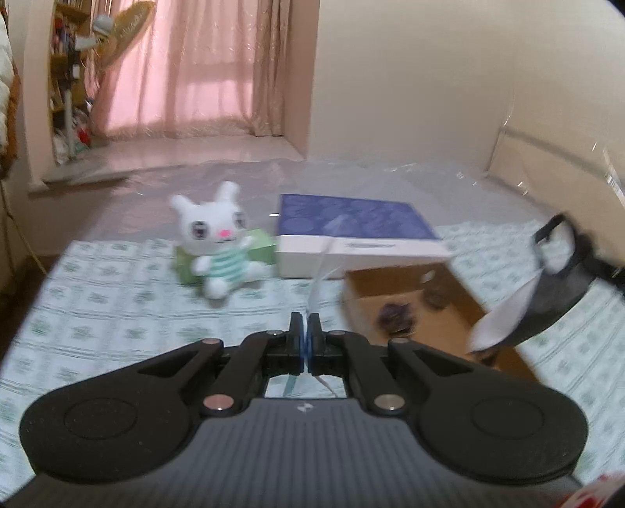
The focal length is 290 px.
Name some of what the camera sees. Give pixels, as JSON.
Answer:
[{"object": "blue face mask", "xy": [318, 274]}]

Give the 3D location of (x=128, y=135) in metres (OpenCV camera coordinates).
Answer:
(-1.229, -0.786, 1.657)

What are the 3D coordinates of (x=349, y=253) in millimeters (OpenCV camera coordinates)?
(82, 10, 530)

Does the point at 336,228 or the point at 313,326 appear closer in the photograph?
the point at 313,326

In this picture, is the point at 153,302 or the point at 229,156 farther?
the point at 229,156

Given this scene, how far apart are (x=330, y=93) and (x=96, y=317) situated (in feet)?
4.039

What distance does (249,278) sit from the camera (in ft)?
1.667

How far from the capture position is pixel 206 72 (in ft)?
5.268

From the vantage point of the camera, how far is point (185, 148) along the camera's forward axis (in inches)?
58.89

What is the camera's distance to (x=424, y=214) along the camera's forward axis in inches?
34.13

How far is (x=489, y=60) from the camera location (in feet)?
3.935

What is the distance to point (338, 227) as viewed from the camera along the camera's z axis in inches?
24.05

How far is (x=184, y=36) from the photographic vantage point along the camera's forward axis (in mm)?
1427

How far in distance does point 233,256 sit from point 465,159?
1.613m

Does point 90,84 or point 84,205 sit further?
point 90,84

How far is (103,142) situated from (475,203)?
2257 millimetres

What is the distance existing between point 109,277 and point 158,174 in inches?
25.71

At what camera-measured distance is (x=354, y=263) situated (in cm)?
53.6
